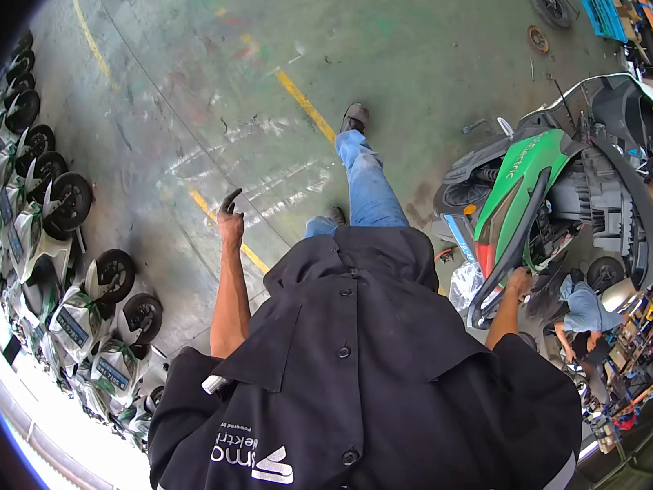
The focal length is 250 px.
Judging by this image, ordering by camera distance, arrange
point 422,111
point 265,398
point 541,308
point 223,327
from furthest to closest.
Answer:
point 541,308, point 422,111, point 223,327, point 265,398

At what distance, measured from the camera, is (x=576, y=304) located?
120.6 centimetres

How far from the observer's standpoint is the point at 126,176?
127.3cm

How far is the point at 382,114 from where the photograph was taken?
1.167 m

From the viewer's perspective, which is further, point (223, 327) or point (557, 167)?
point (557, 167)

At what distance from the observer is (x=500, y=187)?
672 mm

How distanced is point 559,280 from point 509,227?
1.534m

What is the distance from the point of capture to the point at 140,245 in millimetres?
1530

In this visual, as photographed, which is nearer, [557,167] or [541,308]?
[557,167]

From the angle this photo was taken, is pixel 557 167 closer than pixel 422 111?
Yes

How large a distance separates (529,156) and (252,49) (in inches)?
52.96

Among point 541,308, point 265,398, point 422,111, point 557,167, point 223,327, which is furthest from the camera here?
point 541,308

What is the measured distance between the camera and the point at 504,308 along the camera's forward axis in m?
0.460

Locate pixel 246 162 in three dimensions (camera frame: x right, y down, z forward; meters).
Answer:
(-0.439, -0.445, 1.274)

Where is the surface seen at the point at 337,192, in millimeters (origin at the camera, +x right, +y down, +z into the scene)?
(59, -285, 1344)

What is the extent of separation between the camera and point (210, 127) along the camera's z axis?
3.874 feet

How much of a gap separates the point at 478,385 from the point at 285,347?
0.191 metres

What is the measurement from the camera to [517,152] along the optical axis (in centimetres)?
66.7

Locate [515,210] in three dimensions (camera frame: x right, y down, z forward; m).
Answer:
(0.552, -0.104, 0.585)

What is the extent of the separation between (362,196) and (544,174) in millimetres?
593

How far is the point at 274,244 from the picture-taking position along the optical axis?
1486 mm

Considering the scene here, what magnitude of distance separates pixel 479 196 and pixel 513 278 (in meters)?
0.564

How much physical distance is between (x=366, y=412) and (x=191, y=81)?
5.221 ft
